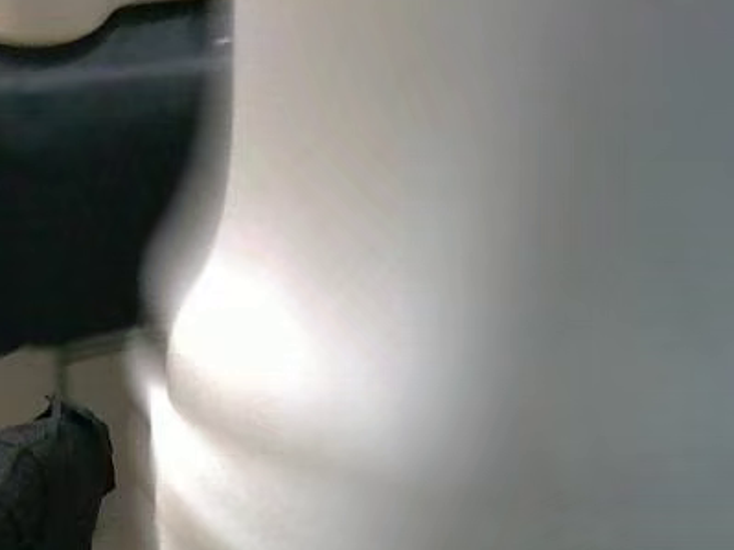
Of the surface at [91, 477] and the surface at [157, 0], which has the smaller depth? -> The surface at [91, 477] is the nearer one.
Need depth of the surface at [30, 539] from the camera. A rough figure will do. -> About 7 cm from the camera.
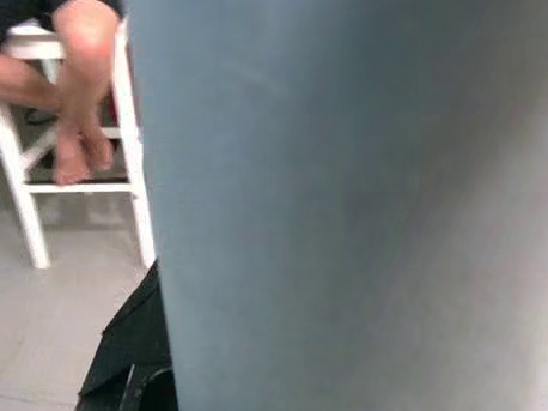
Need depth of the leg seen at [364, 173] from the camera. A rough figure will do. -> About 5 cm from the camera.
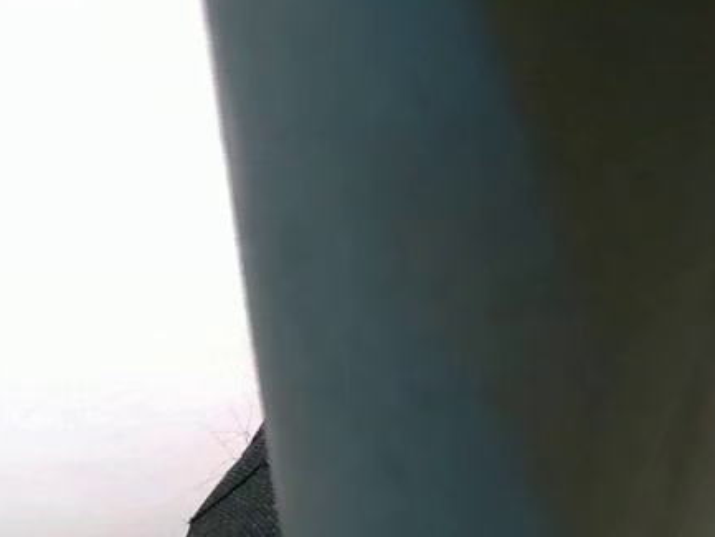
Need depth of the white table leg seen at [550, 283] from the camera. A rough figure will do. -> About 7 cm from the camera.
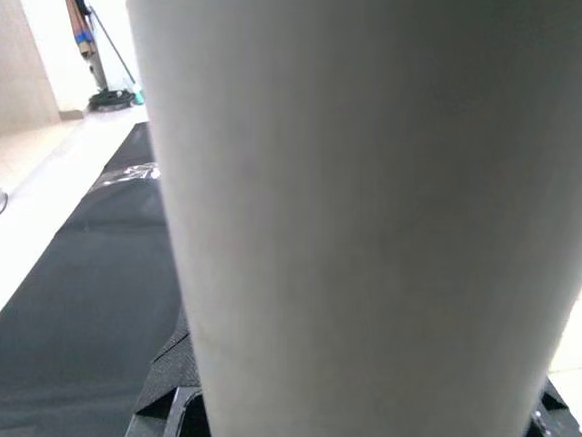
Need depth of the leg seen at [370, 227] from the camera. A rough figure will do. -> About 5 cm from the camera.
